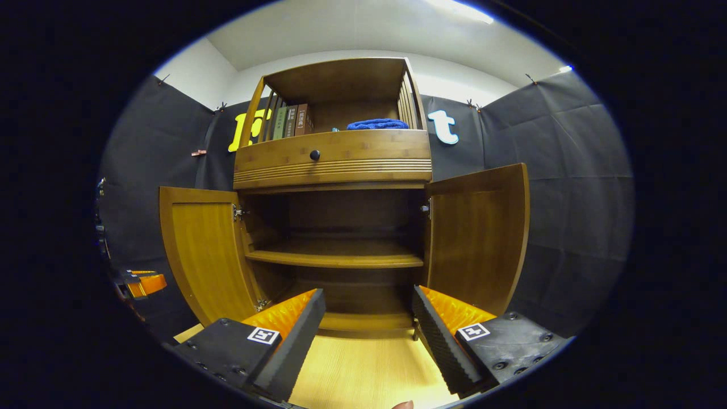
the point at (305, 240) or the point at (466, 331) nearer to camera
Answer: point at (466, 331)
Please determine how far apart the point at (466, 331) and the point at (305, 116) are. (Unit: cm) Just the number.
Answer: 83.8
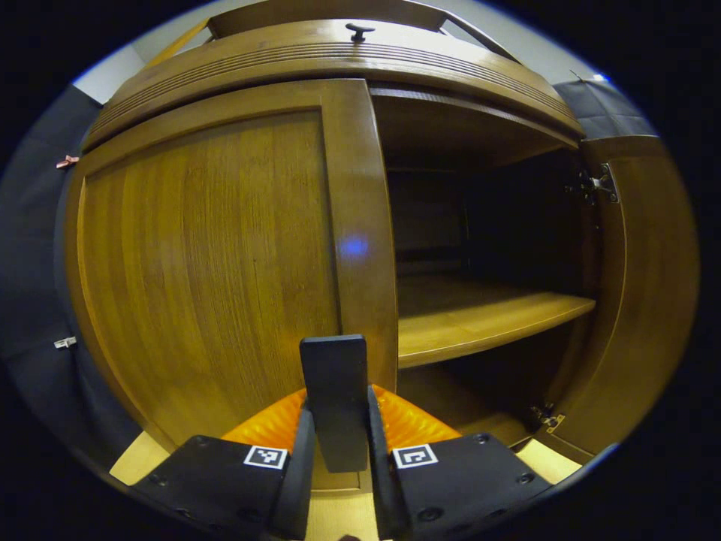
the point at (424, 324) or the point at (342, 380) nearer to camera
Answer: point at (342, 380)
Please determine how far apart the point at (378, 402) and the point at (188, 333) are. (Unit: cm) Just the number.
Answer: 12.7
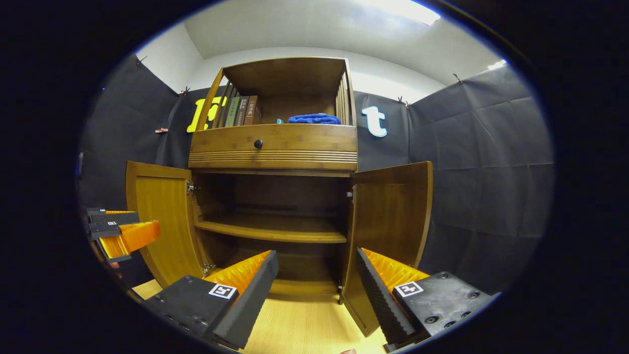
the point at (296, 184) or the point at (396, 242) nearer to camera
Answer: point at (396, 242)
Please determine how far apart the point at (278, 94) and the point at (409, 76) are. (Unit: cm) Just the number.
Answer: 172.1
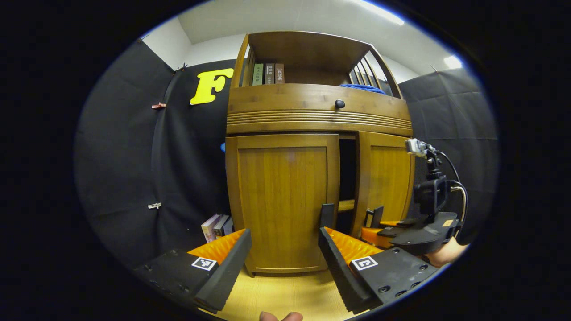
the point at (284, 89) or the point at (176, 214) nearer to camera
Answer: point at (284, 89)
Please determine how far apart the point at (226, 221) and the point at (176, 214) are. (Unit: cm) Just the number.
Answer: 51.1
